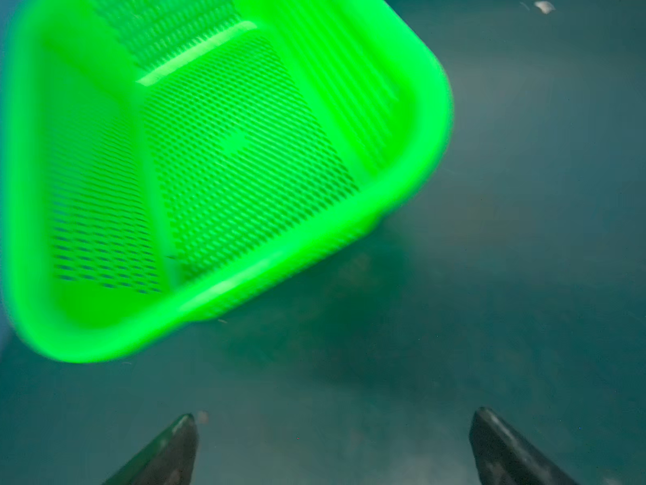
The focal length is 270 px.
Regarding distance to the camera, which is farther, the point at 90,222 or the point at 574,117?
the point at 574,117

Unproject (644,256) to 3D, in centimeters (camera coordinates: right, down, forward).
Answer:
(22.4, 0.8, 17.8)

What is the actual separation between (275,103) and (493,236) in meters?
0.24

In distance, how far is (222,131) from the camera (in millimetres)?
293

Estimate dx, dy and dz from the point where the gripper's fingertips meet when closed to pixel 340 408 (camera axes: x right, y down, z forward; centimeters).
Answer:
(0.9, 5.2, 9.1)

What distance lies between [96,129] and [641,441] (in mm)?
461

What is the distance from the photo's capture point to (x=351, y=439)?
0.570 feet

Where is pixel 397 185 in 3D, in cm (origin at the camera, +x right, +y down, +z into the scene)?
(3.5, -2.4, 12.7)

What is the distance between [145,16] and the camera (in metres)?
0.31

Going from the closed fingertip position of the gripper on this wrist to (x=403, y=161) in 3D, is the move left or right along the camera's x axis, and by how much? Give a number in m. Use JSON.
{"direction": "right", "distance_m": 0.036}

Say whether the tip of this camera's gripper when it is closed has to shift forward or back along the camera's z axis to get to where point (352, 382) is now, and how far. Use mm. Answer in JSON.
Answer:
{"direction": "forward", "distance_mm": 95}

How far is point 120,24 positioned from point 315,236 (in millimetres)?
345

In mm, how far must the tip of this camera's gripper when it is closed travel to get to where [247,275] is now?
68

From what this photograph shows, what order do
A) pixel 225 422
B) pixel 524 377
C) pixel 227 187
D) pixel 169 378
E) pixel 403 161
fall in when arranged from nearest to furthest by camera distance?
1. pixel 403 161
2. pixel 524 377
3. pixel 225 422
4. pixel 169 378
5. pixel 227 187

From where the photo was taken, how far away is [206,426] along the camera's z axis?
0.643ft

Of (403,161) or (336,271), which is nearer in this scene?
(403,161)

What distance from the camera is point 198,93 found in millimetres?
323

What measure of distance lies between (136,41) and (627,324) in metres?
0.50

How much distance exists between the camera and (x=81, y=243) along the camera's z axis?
0.19 m

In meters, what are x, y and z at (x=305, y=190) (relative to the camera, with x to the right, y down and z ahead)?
(-0.015, -0.042, 0.243)

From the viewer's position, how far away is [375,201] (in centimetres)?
12.7

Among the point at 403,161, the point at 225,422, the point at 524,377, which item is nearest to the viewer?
the point at 403,161

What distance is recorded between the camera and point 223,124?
0.30 metres

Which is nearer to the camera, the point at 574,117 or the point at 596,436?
the point at 596,436

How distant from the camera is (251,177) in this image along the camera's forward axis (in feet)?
0.86

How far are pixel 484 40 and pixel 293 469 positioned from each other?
39.3 centimetres

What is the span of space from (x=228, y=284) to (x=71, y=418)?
21.5 centimetres
